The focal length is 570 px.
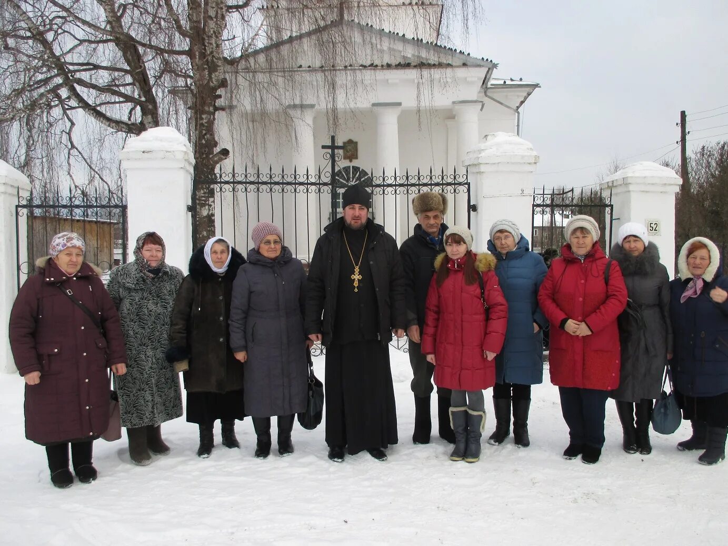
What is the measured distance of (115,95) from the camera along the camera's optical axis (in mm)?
8914

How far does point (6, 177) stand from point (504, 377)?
5544 mm

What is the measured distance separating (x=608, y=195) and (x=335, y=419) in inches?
188

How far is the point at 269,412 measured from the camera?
13.3ft

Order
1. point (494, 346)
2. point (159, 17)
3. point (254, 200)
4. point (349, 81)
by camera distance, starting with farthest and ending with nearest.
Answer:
point (254, 200) → point (349, 81) → point (159, 17) → point (494, 346)

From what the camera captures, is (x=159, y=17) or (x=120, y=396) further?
(x=159, y=17)

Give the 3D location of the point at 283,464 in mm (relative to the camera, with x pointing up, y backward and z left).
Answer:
(-1347, -4027, 564)

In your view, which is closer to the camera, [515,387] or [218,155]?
[515,387]

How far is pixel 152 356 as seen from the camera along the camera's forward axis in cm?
400

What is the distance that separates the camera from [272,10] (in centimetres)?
791

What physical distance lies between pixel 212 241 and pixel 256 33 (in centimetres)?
507

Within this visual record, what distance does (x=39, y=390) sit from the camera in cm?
356

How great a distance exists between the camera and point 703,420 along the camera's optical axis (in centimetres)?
401

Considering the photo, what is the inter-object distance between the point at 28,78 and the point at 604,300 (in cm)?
841

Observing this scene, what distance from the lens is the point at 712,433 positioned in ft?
13.0

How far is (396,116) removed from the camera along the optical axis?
14.0 metres

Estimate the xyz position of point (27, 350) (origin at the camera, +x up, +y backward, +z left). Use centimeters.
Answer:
(-47, -346, 204)

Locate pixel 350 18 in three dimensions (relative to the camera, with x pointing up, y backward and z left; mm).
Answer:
(3623, -8125, 195)

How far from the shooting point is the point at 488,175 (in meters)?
6.40

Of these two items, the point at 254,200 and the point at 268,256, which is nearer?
the point at 268,256

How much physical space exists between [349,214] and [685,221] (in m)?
17.5

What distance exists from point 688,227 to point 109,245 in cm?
1676

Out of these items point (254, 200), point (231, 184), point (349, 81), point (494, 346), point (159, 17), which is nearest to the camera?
point (494, 346)
